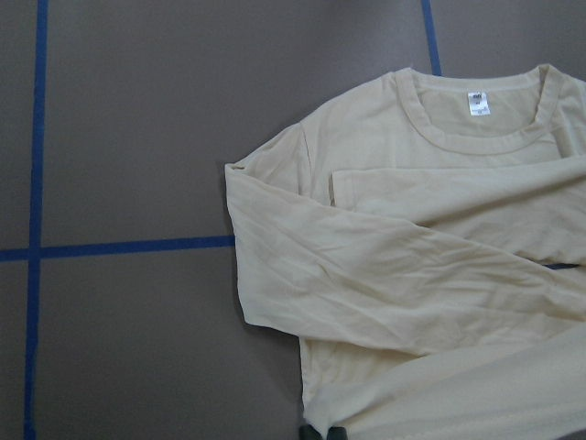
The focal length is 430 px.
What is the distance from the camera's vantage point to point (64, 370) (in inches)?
14.05

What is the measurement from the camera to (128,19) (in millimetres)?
426

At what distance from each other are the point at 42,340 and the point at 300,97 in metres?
0.323

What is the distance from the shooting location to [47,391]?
0.352m

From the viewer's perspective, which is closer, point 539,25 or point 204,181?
point 204,181

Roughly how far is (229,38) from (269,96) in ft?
0.243

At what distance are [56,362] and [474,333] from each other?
0.371 meters

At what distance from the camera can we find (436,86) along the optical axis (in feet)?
1.466

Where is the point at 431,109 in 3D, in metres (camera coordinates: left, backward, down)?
(-0.143, -0.441, -0.117)

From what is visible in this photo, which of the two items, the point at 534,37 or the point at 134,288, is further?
the point at 534,37

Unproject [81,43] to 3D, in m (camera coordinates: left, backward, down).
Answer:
(0.208, -0.415, -0.175)

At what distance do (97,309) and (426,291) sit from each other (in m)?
0.296

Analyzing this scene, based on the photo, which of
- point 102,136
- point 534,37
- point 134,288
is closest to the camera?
point 134,288

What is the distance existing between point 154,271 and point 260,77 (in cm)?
21.6

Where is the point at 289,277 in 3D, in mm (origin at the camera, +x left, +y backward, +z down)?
(3, -386, 50)

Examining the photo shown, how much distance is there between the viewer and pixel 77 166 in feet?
1.285

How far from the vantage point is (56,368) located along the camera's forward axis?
0.356 metres

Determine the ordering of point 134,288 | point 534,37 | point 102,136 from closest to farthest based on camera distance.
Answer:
point 134,288
point 102,136
point 534,37

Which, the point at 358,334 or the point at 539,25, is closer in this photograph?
the point at 358,334

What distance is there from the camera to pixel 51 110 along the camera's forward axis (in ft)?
1.311

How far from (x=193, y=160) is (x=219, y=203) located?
0.049 m

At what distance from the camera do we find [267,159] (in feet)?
1.349

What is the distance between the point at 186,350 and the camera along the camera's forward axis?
1.216 ft
